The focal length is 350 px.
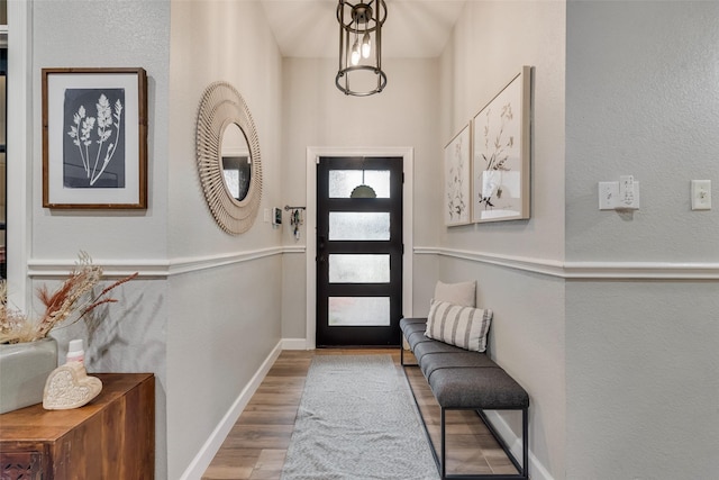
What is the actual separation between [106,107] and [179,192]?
1.37 feet

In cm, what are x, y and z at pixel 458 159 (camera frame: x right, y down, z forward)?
(80, -65, 283)

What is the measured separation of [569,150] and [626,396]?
40.7 inches

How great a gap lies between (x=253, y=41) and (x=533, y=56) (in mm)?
1972

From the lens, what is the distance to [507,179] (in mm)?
1889

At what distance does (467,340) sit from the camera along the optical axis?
86.7 inches

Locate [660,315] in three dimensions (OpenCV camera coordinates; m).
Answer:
(1.23, 0.31, 1.44)

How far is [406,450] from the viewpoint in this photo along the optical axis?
1915 mm

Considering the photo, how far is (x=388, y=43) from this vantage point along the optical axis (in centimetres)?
337

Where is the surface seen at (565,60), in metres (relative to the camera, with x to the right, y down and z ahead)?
(0.83, -0.73, 1.42)

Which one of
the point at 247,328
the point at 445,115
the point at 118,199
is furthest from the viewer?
the point at 445,115

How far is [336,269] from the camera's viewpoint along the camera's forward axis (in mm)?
3631

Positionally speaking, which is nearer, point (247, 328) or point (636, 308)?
point (636, 308)

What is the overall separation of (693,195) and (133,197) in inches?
89.1

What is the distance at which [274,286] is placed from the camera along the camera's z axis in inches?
130

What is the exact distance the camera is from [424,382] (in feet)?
9.25

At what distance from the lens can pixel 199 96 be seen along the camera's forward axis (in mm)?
1726

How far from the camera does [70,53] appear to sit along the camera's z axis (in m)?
1.43

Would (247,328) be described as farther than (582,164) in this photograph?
Yes

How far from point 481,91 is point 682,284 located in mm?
1605

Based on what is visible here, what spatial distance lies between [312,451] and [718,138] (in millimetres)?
2351

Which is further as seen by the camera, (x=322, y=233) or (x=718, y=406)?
(x=322, y=233)

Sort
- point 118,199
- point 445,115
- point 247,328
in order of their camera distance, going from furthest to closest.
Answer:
1. point 445,115
2. point 247,328
3. point 118,199
